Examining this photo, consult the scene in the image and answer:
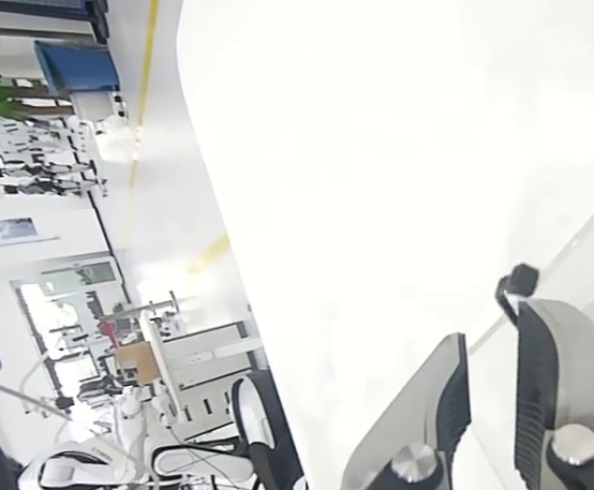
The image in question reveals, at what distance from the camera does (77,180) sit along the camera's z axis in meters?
5.922

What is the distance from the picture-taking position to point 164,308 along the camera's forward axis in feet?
17.571

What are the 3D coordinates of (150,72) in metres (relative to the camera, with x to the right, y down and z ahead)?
(-0.872, -1.145, 4.298)

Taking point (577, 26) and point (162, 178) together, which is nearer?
point (577, 26)

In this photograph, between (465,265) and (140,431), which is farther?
(140,431)

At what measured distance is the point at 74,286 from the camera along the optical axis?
19.315ft

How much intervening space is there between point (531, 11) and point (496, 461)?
0.167 m

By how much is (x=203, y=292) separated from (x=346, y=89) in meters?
4.400

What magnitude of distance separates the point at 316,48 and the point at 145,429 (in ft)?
8.827

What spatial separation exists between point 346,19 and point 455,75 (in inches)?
3.23

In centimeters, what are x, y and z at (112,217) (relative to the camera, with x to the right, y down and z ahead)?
(-165.6, -18.9, 603.3)

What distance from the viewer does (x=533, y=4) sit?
0.435 ft

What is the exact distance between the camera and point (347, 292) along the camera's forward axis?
0.297 m

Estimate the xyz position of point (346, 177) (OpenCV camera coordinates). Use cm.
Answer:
(2.8, -3.5, 26.9)

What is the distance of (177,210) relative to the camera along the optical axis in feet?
15.360

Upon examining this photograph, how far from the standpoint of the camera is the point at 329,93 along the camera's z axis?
0.269 meters

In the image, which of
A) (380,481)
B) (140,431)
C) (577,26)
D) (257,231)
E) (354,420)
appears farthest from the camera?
(140,431)

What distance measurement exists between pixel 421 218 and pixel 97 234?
6.100m

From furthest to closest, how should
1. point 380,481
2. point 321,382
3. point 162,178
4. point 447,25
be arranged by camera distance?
point 162,178 > point 321,382 > point 447,25 > point 380,481

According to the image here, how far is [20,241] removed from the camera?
5.841m

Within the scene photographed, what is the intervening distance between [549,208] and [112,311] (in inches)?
237.78

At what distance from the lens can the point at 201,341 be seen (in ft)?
10.571

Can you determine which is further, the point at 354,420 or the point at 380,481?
the point at 354,420
